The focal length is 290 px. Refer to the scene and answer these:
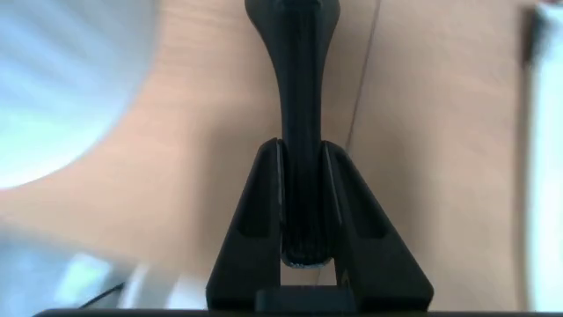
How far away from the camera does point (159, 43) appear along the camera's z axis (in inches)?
6.40

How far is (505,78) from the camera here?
154mm

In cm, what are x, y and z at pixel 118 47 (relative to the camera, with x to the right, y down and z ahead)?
(-8.2, -5.6, 14.6)

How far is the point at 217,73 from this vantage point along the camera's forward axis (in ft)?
0.523

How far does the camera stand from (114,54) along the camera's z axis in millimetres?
146

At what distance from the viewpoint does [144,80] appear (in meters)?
0.159

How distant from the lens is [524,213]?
0.456 ft

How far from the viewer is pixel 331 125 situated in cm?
15.2

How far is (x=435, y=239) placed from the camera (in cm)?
13.8

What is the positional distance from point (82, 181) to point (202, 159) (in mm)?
63

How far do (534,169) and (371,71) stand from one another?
9.2 centimetres

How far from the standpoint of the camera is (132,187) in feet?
0.480

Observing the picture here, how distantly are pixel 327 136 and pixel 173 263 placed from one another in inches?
3.90

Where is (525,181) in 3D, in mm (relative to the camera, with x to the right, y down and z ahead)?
(120, 12, 141)

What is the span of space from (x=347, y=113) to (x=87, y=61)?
13.1 centimetres

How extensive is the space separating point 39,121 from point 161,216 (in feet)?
0.231

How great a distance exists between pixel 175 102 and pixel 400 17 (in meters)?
0.136

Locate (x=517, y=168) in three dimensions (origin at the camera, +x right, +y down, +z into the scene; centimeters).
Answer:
(11.8, 0.5, 14.3)
